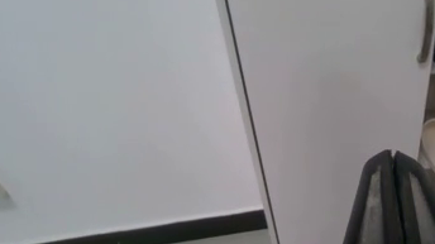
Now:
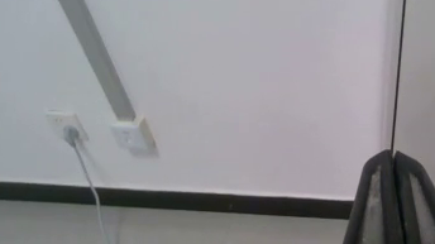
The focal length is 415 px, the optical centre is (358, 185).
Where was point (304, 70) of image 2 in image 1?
[162, 87]
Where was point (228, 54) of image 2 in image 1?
[71, 84]
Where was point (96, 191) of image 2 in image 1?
out of view
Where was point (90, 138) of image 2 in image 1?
out of view
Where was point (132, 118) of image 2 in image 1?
out of view
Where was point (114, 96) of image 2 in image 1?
out of view
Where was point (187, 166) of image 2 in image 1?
[55, 211]
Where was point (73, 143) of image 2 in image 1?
out of view
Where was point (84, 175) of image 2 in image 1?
out of view
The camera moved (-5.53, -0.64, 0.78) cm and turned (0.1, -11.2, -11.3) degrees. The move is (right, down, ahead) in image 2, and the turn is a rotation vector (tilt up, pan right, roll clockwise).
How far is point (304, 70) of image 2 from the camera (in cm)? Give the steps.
Match in image 1: (162, 87)
Lens distortion: small
With the camera's turn undone = (162, 87) rotated by (-0.1, 11.2, 11.3) degrees = (274, 67)
Parallax in x = 274 − 304 = -30 px
Pixels from centre = 274 − 358 = -84 px
Depth = (focal length × move right − pixels from centre × move ahead) / parallax = (415 × (-5.53) − (-84) × 0.78) / (-30) = (-2294.95 − (-65.52)) / (-30) = -2229.43 / (-30) = 74.3 cm
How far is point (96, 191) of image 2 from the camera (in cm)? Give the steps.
Match in image 1: out of view, so can't triangulate
Depth ≈ 98.6 cm
